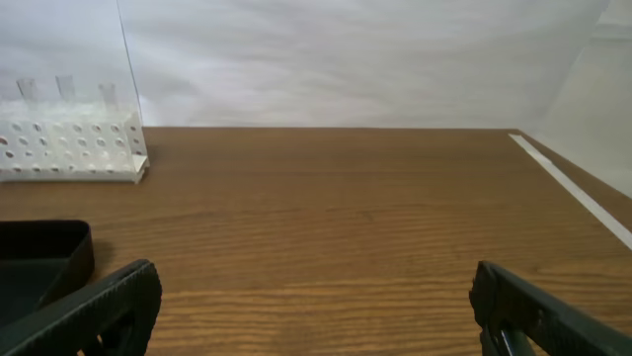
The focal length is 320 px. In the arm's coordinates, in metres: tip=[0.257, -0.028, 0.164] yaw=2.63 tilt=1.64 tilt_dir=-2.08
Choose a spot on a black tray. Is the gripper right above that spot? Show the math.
Black tray: pixel (46, 256)
Spot straight below the gripper: below the picture
Offset right in the picture: about -0.262 m
Offset up in the picture: about 0.141 m
Picture right, in the arm's axes = (cos(yaw), sin(yaw)) = (cos(2.63), sin(2.63)) = (-0.872, 0.490)
Picture up, in the arm's axes = (-sin(yaw), cos(yaw)) = (-0.490, -0.872)
Move = offset right * picture right + offset up * picture up = -0.262 * (-0.872, 0.490) + 0.141 * (-0.490, -0.872) = (0.159, -0.251) m
Goal = tip + move = (0.257, -0.028) + (0.159, -0.251) = (0.416, -0.279) m
Length of the move = sqrt(0.159^2 + (-0.251)^2) = 0.297 m
Lined up (within 0.02 m)? 0.297 >= 0.02, so no
